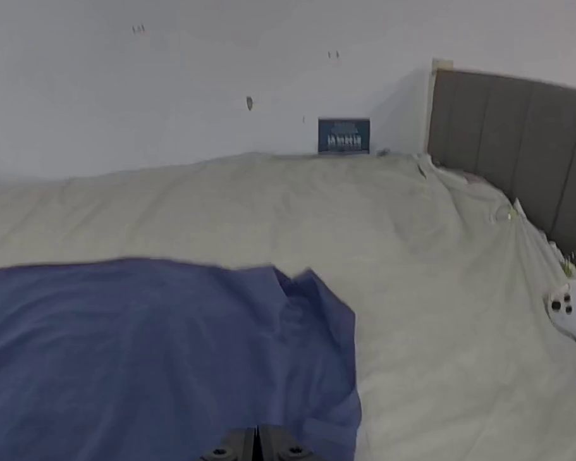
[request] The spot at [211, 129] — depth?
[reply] From the viewpoint of this photo, the spot at [211, 129] is 1153 mm away.
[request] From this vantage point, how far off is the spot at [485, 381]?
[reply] The image puts the spot at [485, 381] at a depth of 327 mm.
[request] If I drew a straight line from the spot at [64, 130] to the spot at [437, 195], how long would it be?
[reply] The Euclidean distance from the spot at [64, 130] to the spot at [437, 195] measures 1187 mm.
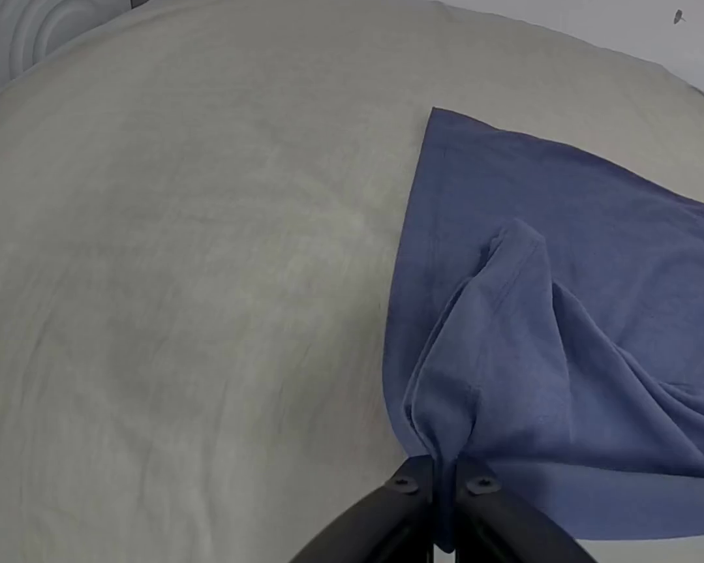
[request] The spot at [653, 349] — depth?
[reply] From the viewpoint of this photo, the spot at [653, 349] is 177 mm away.
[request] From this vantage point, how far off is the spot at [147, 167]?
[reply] The image puts the spot at [147, 167] at a depth of 287 mm.
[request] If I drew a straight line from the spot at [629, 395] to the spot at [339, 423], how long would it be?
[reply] The Euclidean distance from the spot at [629, 395] to the spot at [339, 423] measures 156 mm.
